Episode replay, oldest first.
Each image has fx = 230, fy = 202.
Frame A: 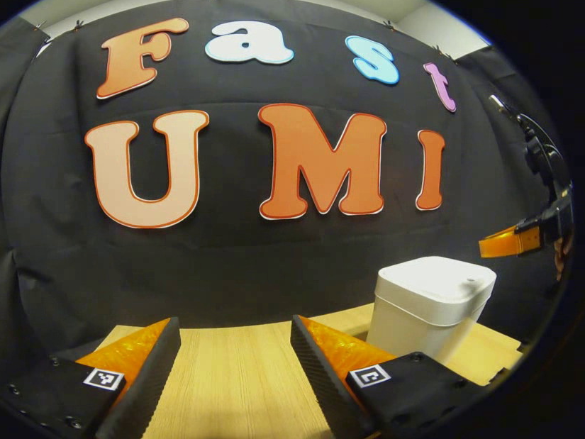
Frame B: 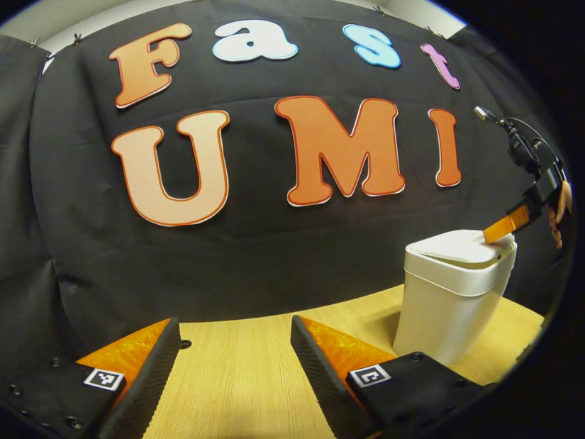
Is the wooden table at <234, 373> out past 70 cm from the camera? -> no
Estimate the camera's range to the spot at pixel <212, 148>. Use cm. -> 48.9
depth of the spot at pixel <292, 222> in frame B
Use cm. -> 57.3
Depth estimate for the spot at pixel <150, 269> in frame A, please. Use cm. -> 46.9
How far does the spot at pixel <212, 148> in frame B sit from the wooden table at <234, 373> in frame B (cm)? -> 57.5
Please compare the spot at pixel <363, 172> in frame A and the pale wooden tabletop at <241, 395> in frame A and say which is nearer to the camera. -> pale wooden tabletop at <241, 395> in frame A
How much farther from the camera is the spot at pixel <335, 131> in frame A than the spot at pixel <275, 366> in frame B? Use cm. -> 15.8
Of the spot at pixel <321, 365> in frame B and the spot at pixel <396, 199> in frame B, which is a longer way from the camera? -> spot at pixel <396, 199> in frame B
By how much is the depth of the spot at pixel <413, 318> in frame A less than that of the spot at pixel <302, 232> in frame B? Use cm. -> 28.9
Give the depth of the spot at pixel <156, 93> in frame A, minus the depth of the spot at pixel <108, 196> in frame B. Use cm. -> -6.9
